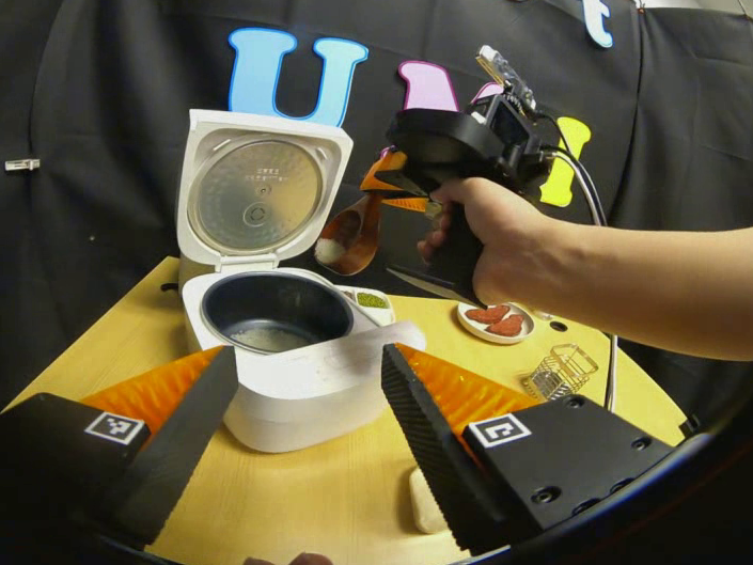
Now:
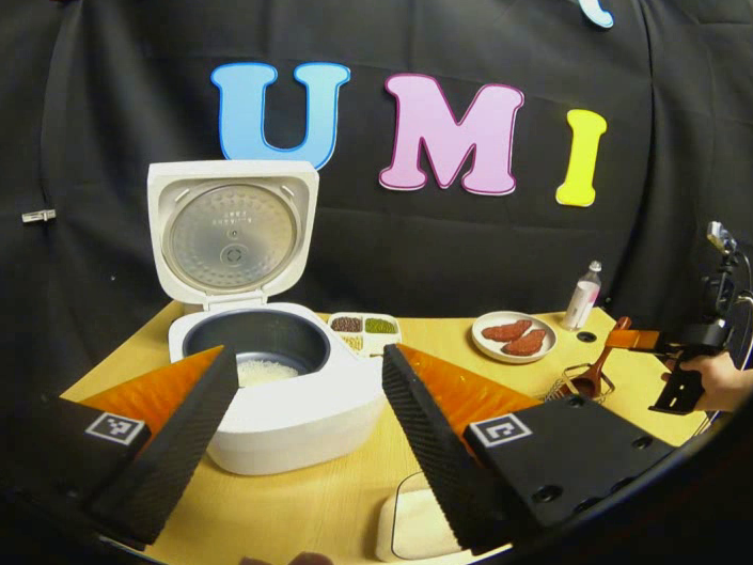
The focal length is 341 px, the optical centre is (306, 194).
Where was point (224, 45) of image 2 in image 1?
[247, 10]
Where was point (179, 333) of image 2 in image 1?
[195, 295]
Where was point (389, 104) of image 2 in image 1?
[399, 87]
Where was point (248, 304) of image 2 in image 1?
[260, 268]
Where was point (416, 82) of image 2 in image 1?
[427, 70]
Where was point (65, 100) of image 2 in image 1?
[68, 48]
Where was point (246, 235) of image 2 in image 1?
[272, 194]
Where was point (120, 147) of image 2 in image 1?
[121, 100]
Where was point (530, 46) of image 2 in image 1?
[534, 54]
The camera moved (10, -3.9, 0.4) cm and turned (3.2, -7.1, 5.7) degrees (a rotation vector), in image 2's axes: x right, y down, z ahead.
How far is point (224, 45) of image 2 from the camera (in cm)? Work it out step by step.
In image 1: (247, 10)
Lens distortion: too large to triangulate
Estimated depth ~ 73.3 cm
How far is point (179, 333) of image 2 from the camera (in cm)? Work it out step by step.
In image 1: (195, 295)
Lens distortion: too large to triangulate
Estimated depth ~ 44.3 cm
